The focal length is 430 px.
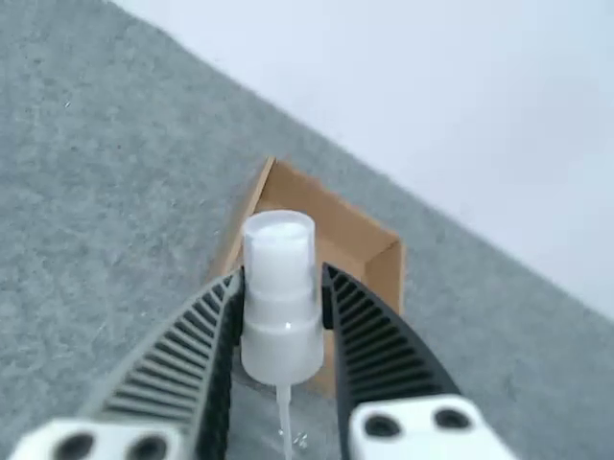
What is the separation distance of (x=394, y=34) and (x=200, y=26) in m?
0.24

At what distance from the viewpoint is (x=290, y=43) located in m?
0.53

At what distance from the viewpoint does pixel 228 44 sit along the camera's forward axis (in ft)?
1.81

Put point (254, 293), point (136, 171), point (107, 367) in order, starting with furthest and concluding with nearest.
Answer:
point (136, 171) → point (107, 367) → point (254, 293)

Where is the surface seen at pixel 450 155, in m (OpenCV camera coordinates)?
(0.195, -0.106, 0.588)

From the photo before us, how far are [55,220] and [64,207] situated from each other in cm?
1.4

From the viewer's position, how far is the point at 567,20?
1.461 ft

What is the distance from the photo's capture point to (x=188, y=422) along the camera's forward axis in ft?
0.26

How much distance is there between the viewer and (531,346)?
0.58m

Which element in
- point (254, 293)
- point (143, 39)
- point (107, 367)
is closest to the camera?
point (254, 293)

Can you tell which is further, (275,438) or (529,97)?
(529,97)

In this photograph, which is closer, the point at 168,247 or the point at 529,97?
the point at 168,247

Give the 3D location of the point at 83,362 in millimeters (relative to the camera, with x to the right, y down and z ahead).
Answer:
(-134, 77, 261)

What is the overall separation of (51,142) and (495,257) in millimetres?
584

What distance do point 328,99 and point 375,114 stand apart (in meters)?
0.07

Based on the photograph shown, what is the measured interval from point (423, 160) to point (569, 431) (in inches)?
15.29

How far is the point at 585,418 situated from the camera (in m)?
0.56

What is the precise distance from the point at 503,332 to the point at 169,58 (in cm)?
53.7

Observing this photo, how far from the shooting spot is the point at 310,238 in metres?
0.12

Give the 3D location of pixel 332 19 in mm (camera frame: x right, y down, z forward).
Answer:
(30, -247, 501)

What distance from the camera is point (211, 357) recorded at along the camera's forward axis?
9.4 centimetres

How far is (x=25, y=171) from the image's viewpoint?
1.027 ft

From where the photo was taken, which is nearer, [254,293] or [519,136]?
[254,293]
